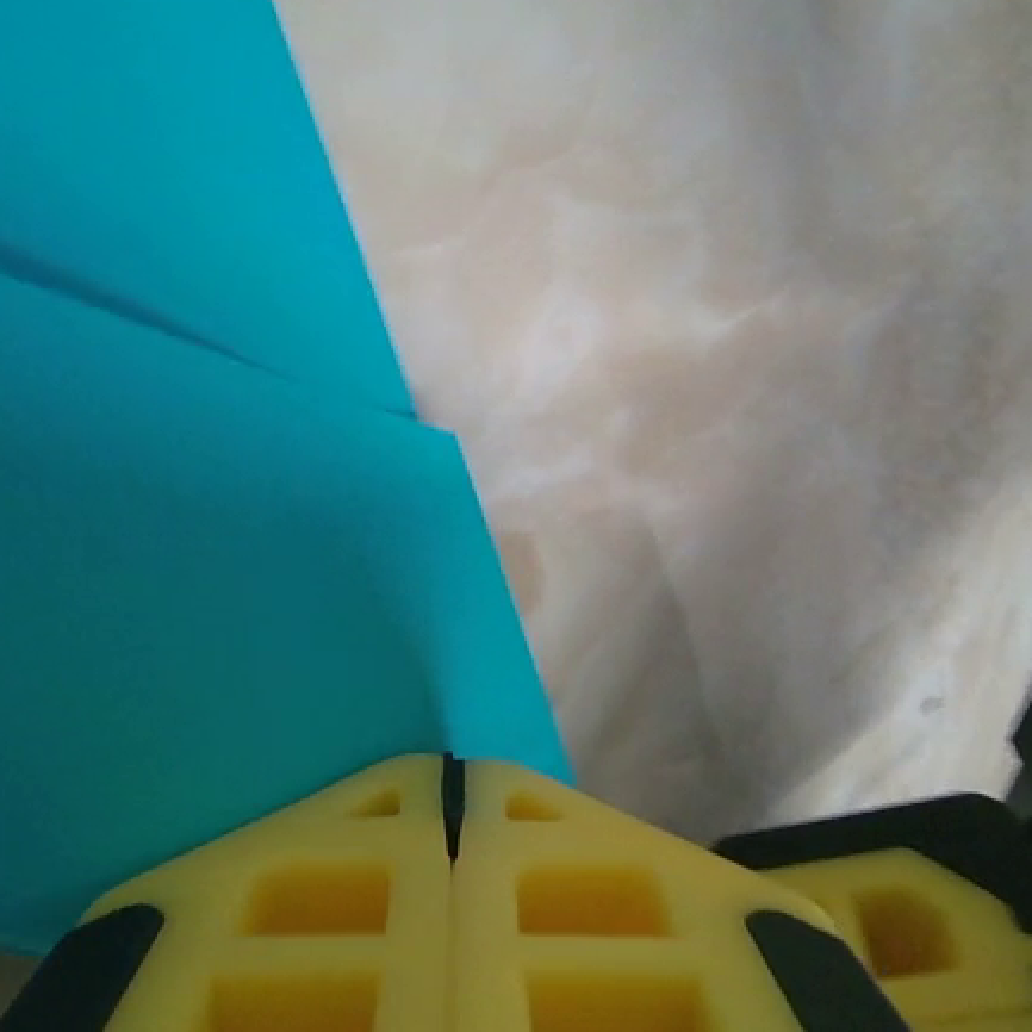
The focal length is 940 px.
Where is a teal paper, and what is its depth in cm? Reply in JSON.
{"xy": [67, 589], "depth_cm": 6.6}
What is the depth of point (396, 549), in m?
0.088
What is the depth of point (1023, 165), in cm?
18.4
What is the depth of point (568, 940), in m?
0.060
